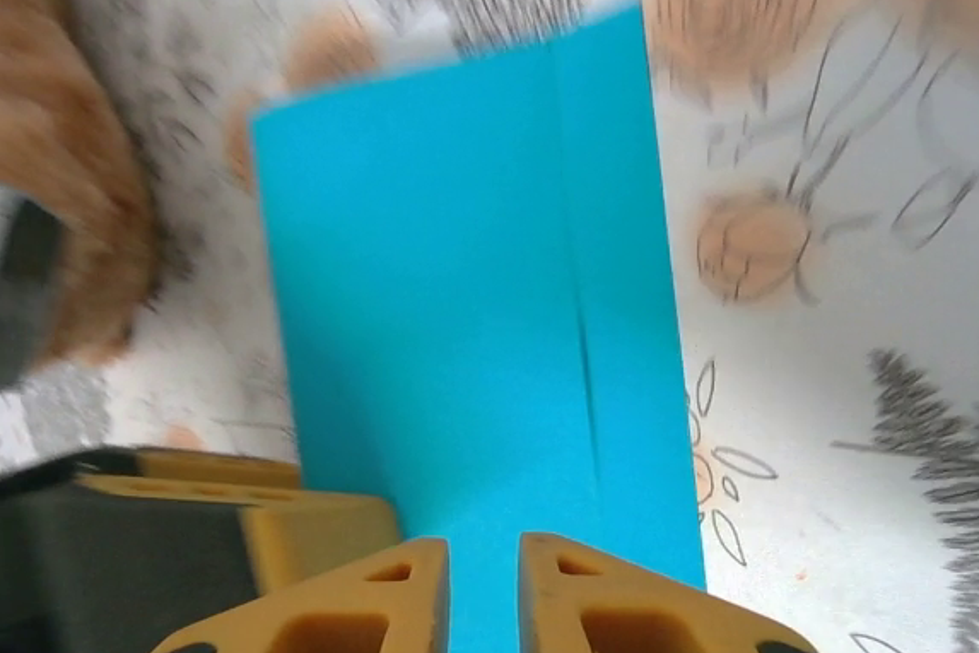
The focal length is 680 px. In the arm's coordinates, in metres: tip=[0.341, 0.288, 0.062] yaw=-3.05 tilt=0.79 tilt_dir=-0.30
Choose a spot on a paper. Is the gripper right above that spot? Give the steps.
Paper: pixel (468, 248)
Spot straight below the gripper: (654, 471)
Gap right in the picture ≈ -0.042 m
Gap up in the picture ≈ 0.040 m
Picture right, in the arm's axes = (cos(yaw), sin(yaw)) = (cos(-3.05), sin(-3.05)) = (-0.996, -0.091)
Picture up, in the arm's axes = (-sin(yaw), cos(yaw)) = (0.091, -0.996)
Move = gap right × picture right + gap up × picture up = -0.042 × (-0.996, -0.091) + 0.040 × (0.091, -0.996) = (0.045, -0.036) m
New position = tip + move = (0.341, 0.288) + (0.045, -0.036) = (0.386, 0.252) m
Length of the move = √(0.045² + (-0.036)²) = 0.058 m
Lined up (within 0.02 m)? 0.058 ≥ 0.02, so no
